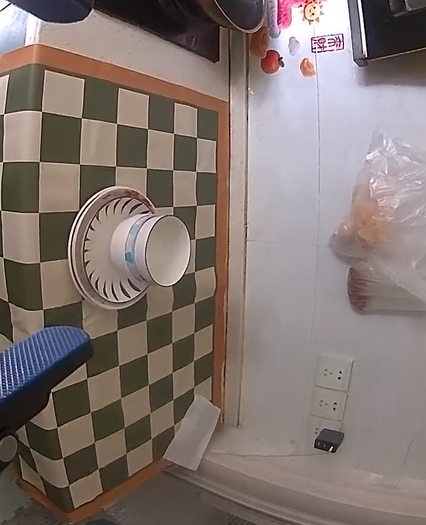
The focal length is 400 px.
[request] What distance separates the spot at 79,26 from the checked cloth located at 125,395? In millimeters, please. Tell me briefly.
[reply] Estimated: 694 millimetres.
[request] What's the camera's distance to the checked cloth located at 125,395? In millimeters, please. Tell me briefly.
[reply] Estimated at 760 millimetres.
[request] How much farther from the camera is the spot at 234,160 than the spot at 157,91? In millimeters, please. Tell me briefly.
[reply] That's about 251 millimetres.
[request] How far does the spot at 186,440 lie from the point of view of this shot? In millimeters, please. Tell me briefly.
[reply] Around 948 millimetres.
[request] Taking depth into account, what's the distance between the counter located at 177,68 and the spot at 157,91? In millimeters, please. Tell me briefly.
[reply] About 87 millimetres apart.
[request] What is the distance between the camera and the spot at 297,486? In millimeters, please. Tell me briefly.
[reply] About 869 millimetres from the camera.
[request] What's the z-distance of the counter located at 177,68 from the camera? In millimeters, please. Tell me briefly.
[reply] Estimated at 750 millimetres.
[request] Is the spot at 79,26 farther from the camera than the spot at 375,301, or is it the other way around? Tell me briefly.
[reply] The spot at 375,301 is deeper.
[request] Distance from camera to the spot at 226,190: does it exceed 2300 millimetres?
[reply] No.
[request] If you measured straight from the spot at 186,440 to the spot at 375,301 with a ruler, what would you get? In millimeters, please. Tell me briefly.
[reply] I get 574 millimetres.
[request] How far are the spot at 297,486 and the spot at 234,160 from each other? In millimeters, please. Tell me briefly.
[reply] My estimate is 856 millimetres.
